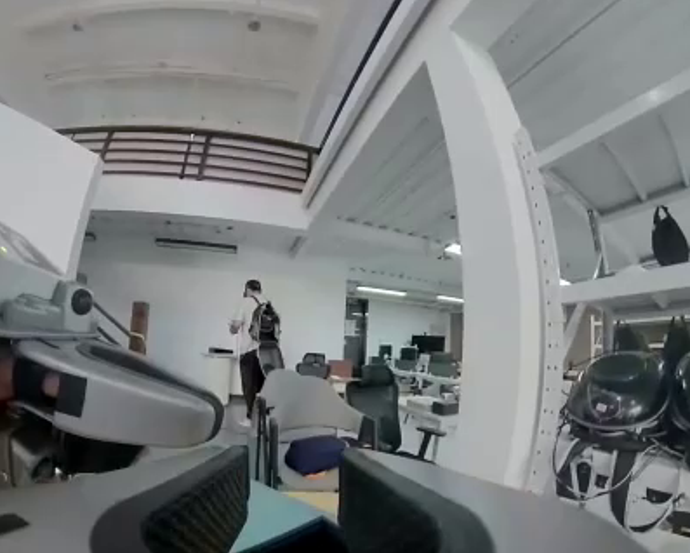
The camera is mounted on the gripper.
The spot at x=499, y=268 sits 30.9 inches from the camera.
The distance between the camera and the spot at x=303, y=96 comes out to 188.2 inches.
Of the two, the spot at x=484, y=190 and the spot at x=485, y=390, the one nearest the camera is the spot at x=485, y=390.
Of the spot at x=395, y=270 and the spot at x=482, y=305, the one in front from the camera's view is the spot at x=482, y=305.
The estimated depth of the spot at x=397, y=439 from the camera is 69.9 inches.
